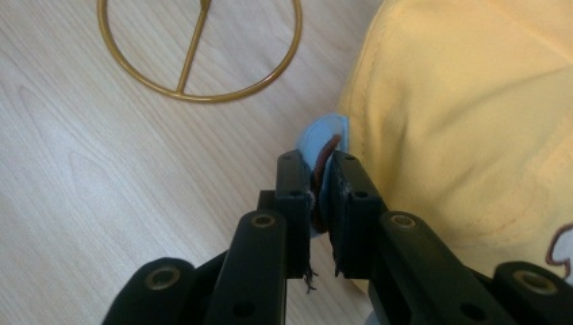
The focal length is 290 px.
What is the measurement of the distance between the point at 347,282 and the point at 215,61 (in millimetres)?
200

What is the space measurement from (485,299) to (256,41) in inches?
9.37

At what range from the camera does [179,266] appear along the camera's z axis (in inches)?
2.37

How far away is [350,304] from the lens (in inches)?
8.57

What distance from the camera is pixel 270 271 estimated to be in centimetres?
5.6

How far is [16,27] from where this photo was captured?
0.707 feet

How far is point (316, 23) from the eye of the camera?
0.842 feet

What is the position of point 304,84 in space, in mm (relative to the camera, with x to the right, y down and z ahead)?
(16, -64, 244)

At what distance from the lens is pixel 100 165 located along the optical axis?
0.681ft

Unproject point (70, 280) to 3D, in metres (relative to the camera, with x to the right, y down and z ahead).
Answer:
(-0.142, 0.078, 0.192)

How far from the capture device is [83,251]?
196 millimetres

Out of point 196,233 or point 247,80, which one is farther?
point 247,80

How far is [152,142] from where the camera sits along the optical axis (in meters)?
0.216

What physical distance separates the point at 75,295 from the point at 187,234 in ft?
0.258

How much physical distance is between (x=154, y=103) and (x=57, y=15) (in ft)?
0.329

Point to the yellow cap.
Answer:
[473,107]

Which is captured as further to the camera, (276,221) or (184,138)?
(184,138)
